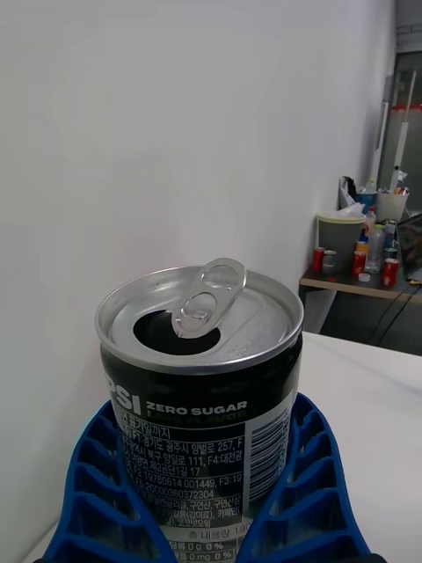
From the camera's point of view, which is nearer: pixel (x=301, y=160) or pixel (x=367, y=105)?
pixel (x=301, y=160)

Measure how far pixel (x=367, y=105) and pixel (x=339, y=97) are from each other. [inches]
55.6 inches

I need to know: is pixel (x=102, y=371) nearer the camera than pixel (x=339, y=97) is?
yes

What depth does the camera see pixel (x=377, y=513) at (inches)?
16.7 inches

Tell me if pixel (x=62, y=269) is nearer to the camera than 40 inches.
yes

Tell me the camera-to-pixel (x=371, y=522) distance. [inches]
16.4 inches

